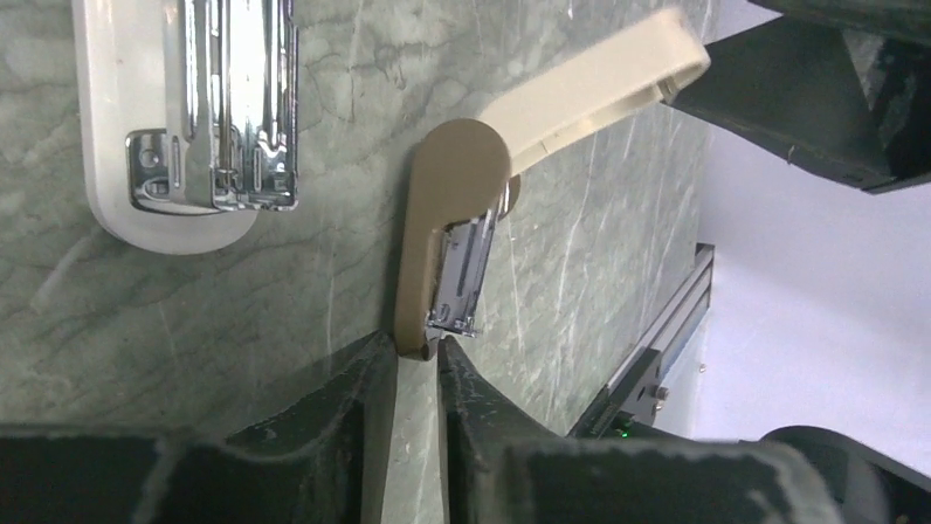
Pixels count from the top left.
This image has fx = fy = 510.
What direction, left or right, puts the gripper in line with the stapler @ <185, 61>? Left.
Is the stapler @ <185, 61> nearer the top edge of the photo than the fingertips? Yes.
